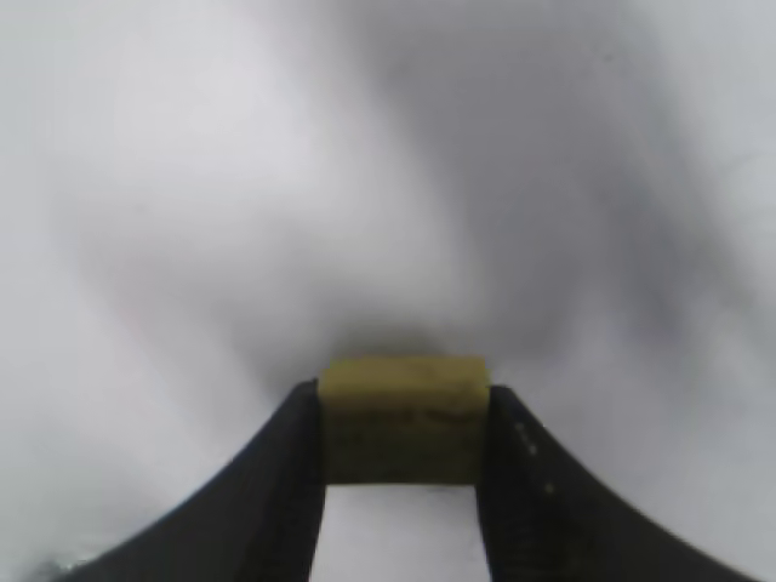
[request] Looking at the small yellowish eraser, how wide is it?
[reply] Somewhere near 29 millimetres.
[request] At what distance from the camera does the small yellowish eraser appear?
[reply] It's roughly 107 millimetres from the lens.
